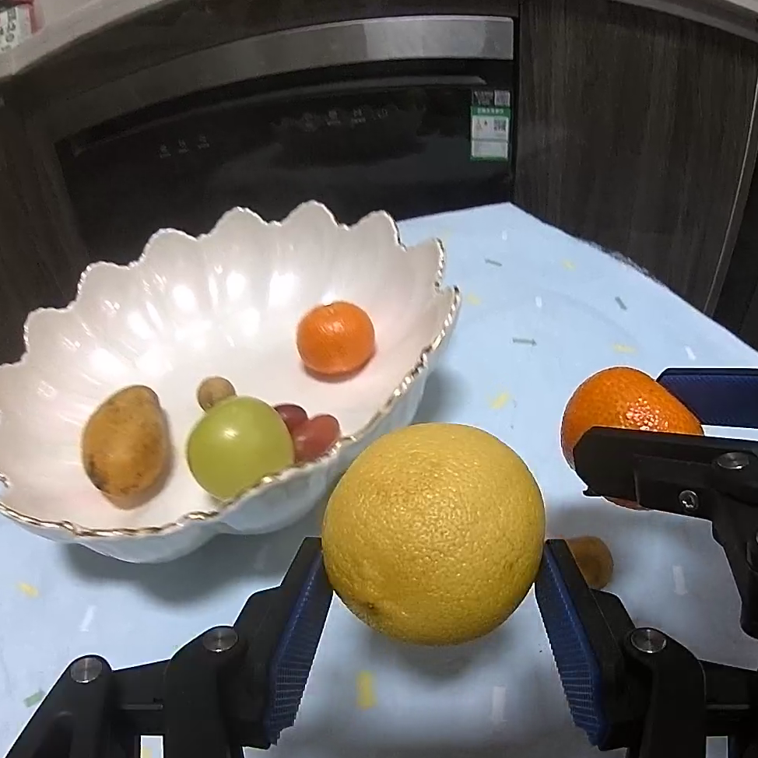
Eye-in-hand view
Operator: Does the large yellow citrus fruit at (x=433, y=533) fail to be farther from the lens than the green round fruit at (x=239, y=445)?
1: yes 2: no
Robot: 1
Operator: In the camera's image, would moving the brown-yellow oblong fruit at (x=126, y=445) straight to the right head it toward the large yellow citrus fruit at (x=433, y=533)?
1: no 2: yes
Robot: 2
Operator: Numbering the items starting from the image's left edge, which gets number 1, the large yellow citrus fruit at (x=433, y=533) or the brown-yellow oblong fruit at (x=126, y=445)?
1: the large yellow citrus fruit 2: the brown-yellow oblong fruit
Robot: 2
Operator: For a person standing where the camera is and facing the same way, which hand, left or right, is farther from the green round fruit at (x=239, y=445)?
1: left 2: right
Robot: 2
